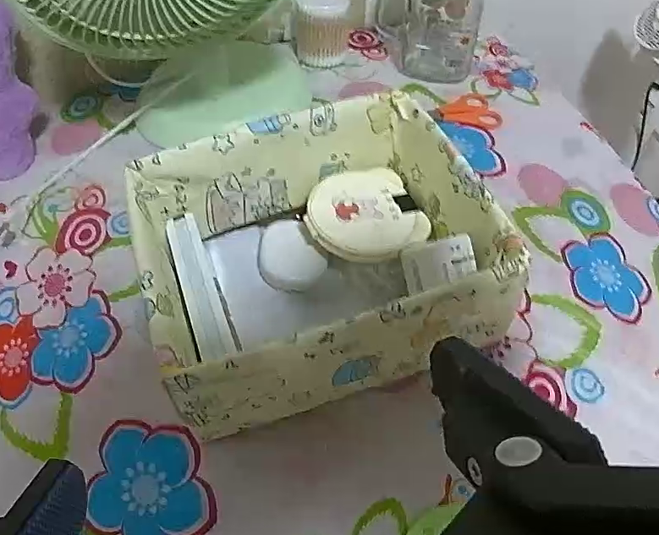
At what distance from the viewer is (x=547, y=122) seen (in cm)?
48.9

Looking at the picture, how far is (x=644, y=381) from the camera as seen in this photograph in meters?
0.325

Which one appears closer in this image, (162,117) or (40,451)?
(40,451)

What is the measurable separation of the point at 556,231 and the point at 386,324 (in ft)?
0.776

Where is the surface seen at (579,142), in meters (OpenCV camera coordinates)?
(0.255, -0.131, 0.475)

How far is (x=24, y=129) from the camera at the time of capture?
0.420 m

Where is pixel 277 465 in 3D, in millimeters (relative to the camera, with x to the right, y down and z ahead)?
(-30, 116, 289)

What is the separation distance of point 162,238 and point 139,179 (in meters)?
0.040

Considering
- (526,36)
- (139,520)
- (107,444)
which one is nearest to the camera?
(139,520)

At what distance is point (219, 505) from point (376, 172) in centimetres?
24.5

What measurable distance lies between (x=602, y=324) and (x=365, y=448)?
0.205 m

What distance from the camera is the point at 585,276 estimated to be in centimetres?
37.7

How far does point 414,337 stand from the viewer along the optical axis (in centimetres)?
26.7

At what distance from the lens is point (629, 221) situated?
417 mm

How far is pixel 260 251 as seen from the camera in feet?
1.143

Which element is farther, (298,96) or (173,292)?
(298,96)

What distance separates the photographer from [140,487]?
27.6cm

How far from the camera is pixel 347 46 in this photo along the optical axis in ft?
1.732

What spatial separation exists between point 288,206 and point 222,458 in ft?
0.591

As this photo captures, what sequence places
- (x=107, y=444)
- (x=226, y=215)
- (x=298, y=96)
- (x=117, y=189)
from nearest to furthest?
(x=107, y=444), (x=226, y=215), (x=117, y=189), (x=298, y=96)

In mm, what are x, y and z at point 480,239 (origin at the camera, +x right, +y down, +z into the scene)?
(88, -17, 295)

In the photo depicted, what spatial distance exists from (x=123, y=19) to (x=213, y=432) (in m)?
0.265

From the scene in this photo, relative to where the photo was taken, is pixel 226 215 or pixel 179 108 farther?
pixel 179 108
